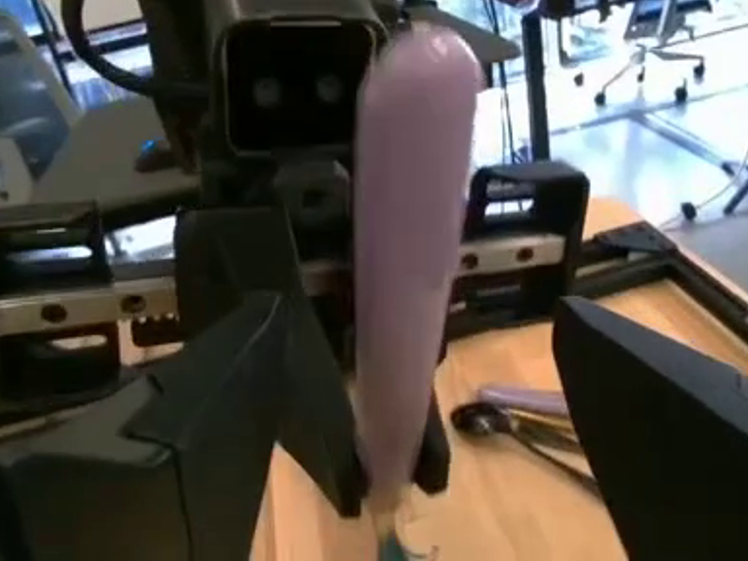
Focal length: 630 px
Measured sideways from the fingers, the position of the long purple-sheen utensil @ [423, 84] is 0.2 inches to the left.
